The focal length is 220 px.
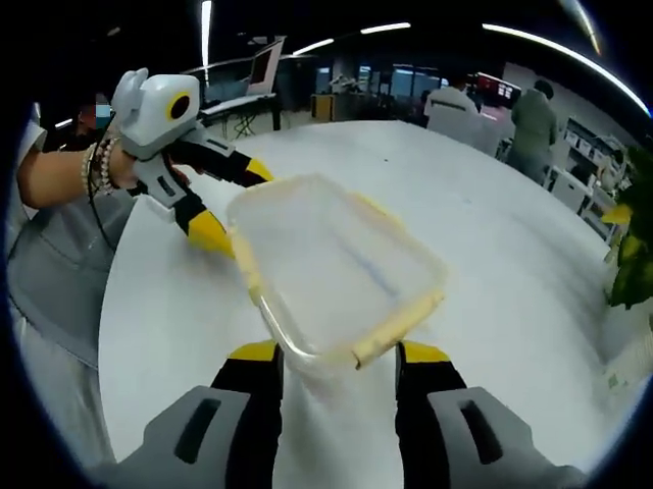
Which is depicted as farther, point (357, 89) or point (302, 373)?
point (357, 89)

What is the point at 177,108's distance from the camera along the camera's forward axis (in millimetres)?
118

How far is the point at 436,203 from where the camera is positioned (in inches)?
12.85

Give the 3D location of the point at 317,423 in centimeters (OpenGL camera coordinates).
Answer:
(-1.1, -12.0, -11.2)

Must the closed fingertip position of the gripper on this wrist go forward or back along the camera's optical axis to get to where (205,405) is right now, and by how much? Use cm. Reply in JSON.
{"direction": "back", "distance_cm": 8.1}

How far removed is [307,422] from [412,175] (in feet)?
1.433

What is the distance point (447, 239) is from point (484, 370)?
17.3 cm

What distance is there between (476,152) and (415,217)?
0.707m

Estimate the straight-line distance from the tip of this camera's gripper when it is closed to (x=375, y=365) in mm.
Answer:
43

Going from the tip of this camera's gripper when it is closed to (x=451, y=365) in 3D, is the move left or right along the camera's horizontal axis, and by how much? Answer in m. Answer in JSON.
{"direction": "right", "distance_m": 0.040}

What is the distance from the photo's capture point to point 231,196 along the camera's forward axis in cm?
33.6

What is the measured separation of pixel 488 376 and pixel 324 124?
0.949m

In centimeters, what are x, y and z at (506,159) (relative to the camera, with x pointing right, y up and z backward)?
(178.7, 92.6, -156.9)

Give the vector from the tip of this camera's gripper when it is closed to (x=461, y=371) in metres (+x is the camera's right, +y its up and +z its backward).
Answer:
(0.093, -0.046, -0.006)

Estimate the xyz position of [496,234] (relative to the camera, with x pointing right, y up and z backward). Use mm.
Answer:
(254, 21, -269)

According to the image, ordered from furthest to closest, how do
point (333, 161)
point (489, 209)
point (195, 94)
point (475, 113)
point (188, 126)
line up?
point (475, 113) > point (333, 161) > point (489, 209) > point (188, 126) > point (195, 94)

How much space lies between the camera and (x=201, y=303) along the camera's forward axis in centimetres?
18.0

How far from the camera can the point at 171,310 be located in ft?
0.556

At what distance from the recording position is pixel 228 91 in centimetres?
354.3

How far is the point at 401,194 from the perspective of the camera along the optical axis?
0.342m

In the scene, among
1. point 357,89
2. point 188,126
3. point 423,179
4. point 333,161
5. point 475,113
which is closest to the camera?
point 188,126

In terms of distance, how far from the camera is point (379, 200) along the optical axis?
1.062ft

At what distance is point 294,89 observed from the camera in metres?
4.292

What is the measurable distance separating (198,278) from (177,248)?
0.266ft

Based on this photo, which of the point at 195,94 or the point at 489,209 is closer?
the point at 195,94

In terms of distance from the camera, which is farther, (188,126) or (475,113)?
(475,113)

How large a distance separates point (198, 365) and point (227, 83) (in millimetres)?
5619
